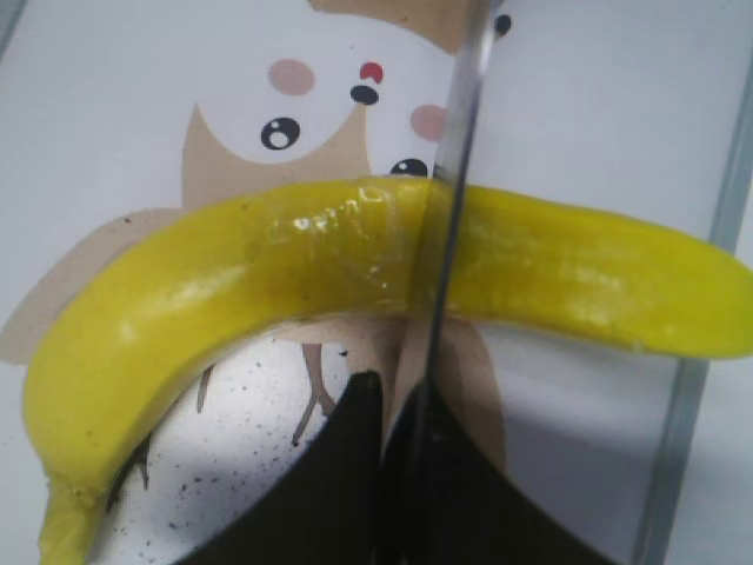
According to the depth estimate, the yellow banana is 11.7 cm from the camera.
